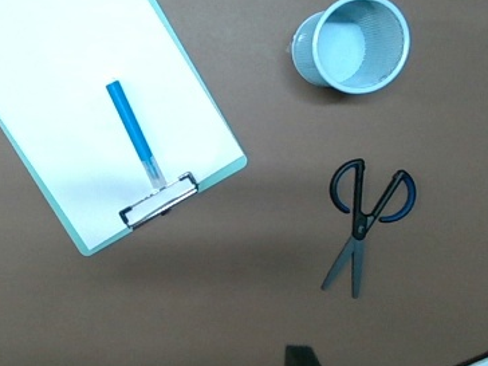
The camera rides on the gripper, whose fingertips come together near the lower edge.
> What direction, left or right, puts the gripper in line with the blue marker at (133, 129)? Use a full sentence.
Relative to my fingers, the blue marker at (133, 129) is on my left.
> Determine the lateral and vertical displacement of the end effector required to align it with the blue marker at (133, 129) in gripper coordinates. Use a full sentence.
Aligning the claw with the blue marker at (133, 129) in the end effector's frame takes 26 mm to the left and 57 mm up.
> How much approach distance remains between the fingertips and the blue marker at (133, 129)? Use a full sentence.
Projected onto the approach axis, the distance from the fingertips to the blue marker at (133, 129) comes to 415 mm.
